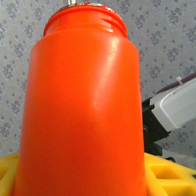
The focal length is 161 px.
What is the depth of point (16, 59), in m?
0.569
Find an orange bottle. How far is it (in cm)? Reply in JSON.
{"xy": [81, 106], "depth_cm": 5.1}
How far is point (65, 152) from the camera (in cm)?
4.8
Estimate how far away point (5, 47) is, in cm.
53.4
